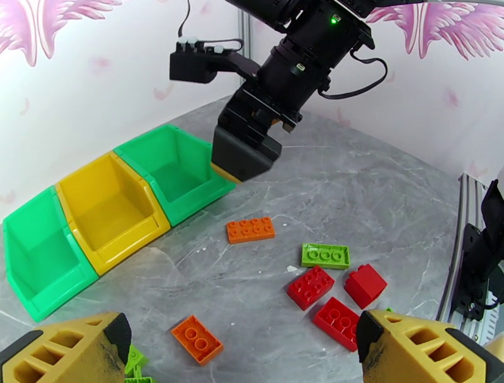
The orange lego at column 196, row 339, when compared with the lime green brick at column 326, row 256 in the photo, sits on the left.
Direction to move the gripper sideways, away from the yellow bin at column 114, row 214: right.
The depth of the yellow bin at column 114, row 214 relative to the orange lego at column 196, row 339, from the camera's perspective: farther.
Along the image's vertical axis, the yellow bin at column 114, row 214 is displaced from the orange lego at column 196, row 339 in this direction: up.
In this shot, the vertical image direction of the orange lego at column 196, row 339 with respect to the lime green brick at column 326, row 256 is down.
